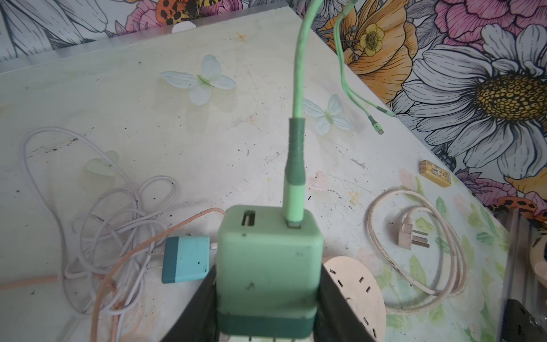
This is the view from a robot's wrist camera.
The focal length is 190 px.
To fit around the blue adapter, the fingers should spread 0.045 m.
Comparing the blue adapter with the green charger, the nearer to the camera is the green charger.
